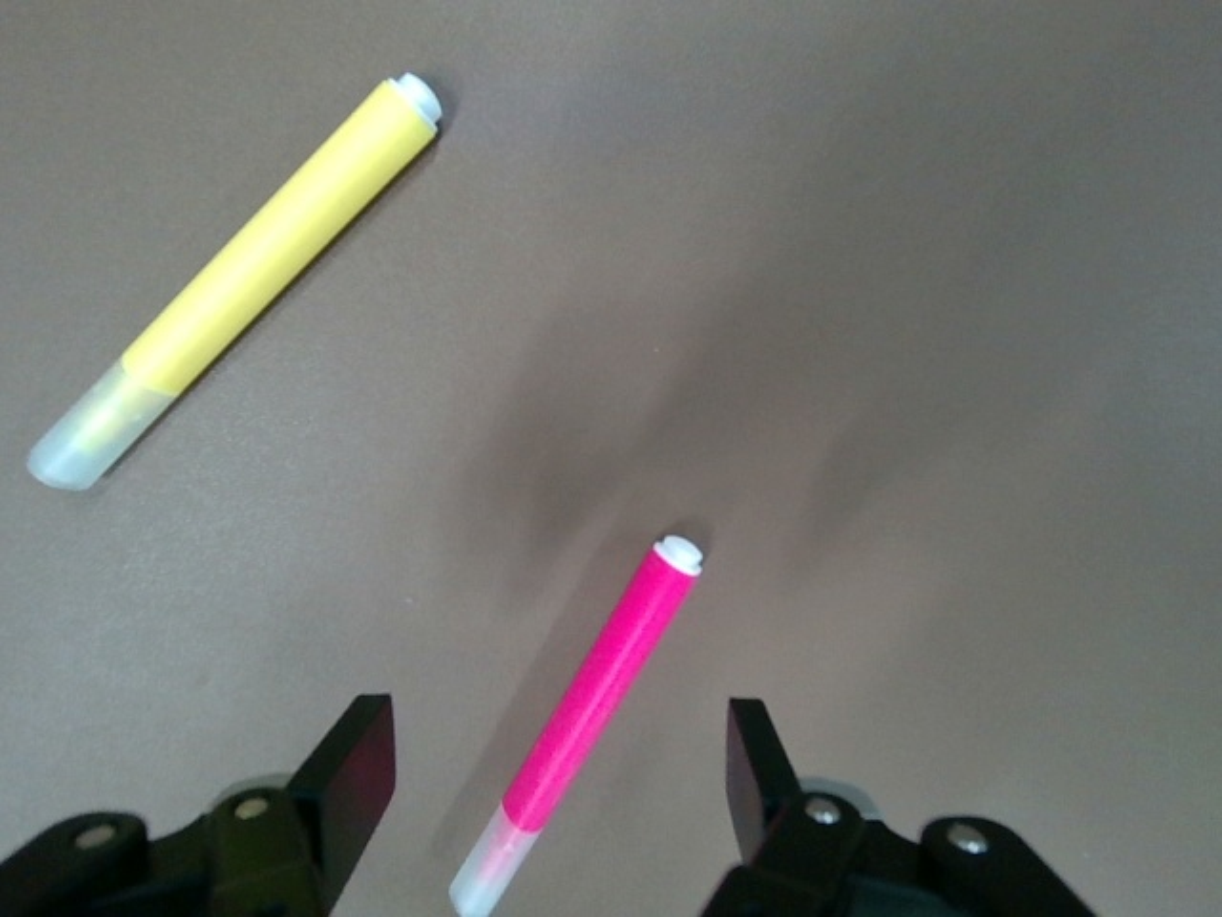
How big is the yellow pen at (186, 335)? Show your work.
Real size ≈ 13.5 cm
Opposite edges: (42, 483), (428, 89)
Size in the image = sqrt((428 - 42)^2 + (483 - 89)^2) = 552 px
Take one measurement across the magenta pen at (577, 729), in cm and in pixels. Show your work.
Real size ≈ 1.5 cm
Opposite edges: (552, 715), (595, 740)
Size in the image = sqrt((595 - 552)^2 + (740 - 715)^2) = 50 px
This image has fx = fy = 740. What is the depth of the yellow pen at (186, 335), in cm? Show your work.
Distance from the camera = focal length * real size / size in the image = 740 * 13.5 / 552 = 18.1 cm
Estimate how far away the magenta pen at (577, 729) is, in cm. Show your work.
Distance from the camera = focal length * real size / size in the image = 740 * 1.5 / 50 = 22.2 cm
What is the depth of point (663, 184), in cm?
18.9
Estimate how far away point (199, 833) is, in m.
0.113
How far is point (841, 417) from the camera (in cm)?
20.8
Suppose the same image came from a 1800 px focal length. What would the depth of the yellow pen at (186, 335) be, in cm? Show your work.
Distance from the camera = focal length * real size / size in the image = 1800 * 13.5 / 552 = 44.0 cm
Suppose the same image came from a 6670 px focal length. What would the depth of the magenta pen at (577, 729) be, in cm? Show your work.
Distance from the camera = focal length * real size / size in the image = 6670 * 1.5 / 50 = 200.1 cm
